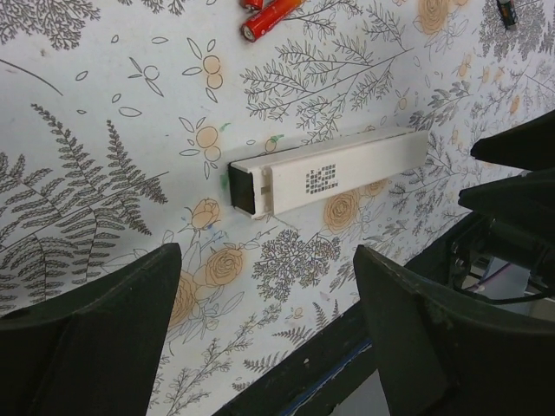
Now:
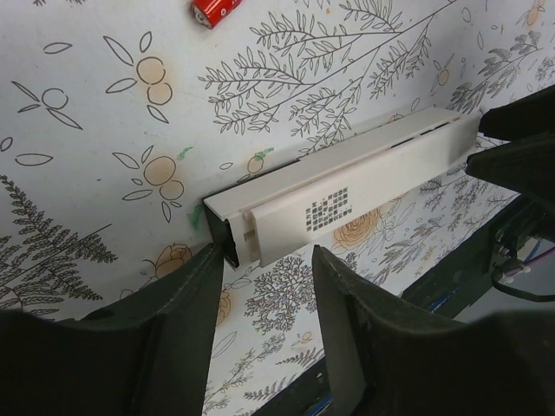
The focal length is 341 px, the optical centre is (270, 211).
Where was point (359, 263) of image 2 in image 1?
[342, 249]
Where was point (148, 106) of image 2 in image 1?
[206, 88]
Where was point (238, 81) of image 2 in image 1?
[264, 81]
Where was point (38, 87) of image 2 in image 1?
[143, 63]
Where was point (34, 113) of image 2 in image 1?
[137, 80]
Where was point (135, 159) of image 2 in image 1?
[192, 125]
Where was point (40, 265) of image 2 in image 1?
[115, 195]
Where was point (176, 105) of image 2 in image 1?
[224, 91]
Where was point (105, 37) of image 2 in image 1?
[188, 38]
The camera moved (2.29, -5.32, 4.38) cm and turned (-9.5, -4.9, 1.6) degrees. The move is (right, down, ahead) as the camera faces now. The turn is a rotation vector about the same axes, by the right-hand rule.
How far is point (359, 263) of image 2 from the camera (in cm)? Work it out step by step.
Match in image 1: (342, 249)
Lens distortion: small
With the camera's turn undone = (342, 249) rotated by (9.5, 4.9, -1.6) degrees = (373, 190)
Disparity in y = 190 − 263 = -73 px
Pixels from centre = 190 − 211 = -21 px
Depth = (focal length × move down − pixels from centre × move ahead) / disparity = (341 × (-5.32) − (-21) × 4.38) / (-73) = (-1814.12 − (-91.98)) / (-73) = -1722.14 / (-73) = 23.6 cm
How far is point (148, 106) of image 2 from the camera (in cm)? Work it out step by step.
Match in image 1: (206, 88)
Lens distortion: small
With the camera's turn undone = (206, 88) rotated by (9.5, 4.9, -1.6) degrees = (228, 23)
Disparity in y = 23 − 106 = -83 px
Pixels from centre = 23 − 211 = -188 px
Depth = (focal length × move down − pixels from centre × move ahead) / disparity = (341 × (-5.32) − (-188) × 4.38) / (-83) = (-1814.12 − (-823.44)) / (-83) = -990.68 / (-83) = 11.9 cm
